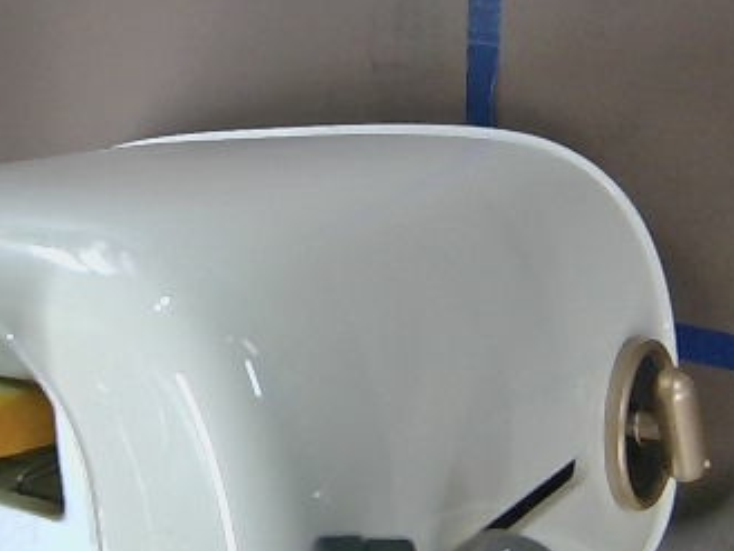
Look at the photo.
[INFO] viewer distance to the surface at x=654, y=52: 0.268 m.
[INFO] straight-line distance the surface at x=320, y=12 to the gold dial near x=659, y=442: 0.165 m.
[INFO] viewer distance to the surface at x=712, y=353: 0.281 m.
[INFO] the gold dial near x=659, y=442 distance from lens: 0.240 m.
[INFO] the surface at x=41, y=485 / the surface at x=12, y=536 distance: 0.013 m.
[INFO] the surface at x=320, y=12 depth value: 0.319 m.
